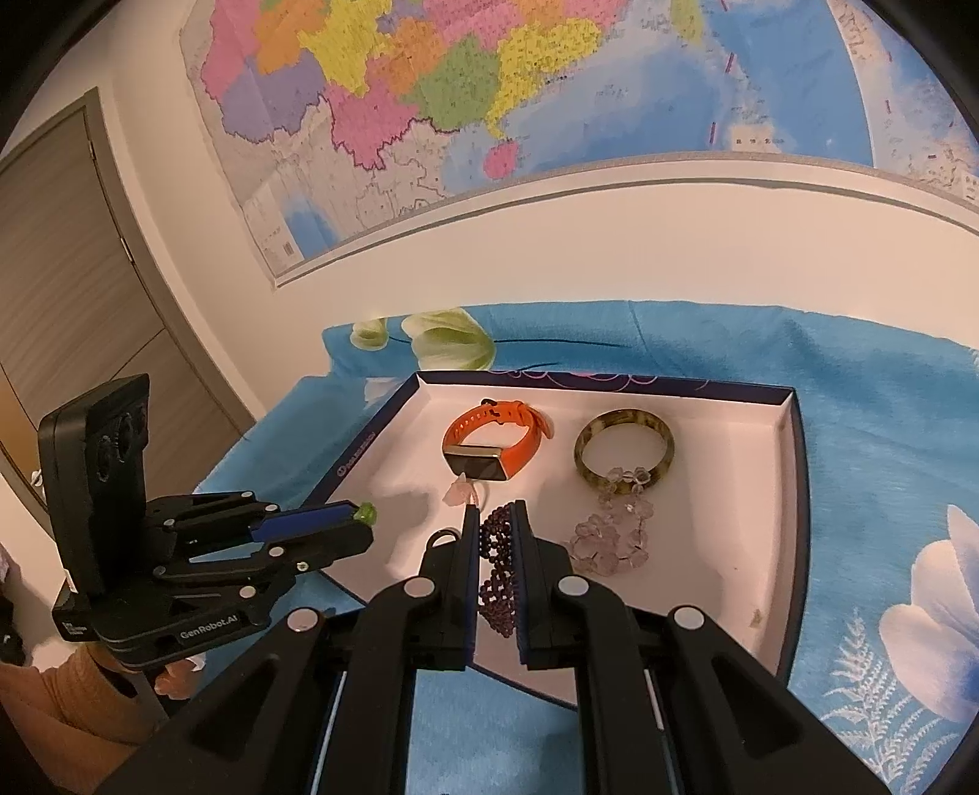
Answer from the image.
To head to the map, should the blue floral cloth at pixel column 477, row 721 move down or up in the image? up
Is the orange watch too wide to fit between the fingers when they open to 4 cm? yes
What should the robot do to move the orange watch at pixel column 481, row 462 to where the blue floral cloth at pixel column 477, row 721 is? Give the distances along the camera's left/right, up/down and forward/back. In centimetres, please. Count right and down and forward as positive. (0.0, 11.3, -9.7)
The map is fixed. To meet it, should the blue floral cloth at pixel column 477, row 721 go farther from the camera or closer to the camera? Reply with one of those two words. farther
